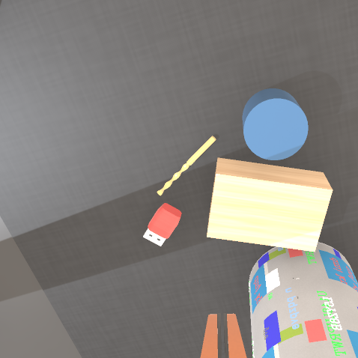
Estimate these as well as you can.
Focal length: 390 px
[INFO] lateral correction for the plug: left
[INFO] fingertip-to-can at (310, 307) distance: 10.9 cm
[INFO] side shift to align with the drill bit: left: 1.7 cm
[INFO] the block offset left or right of the jaws: right: 3.0 cm
[INFO] lateral correction for the cylinder at (274, 124): right
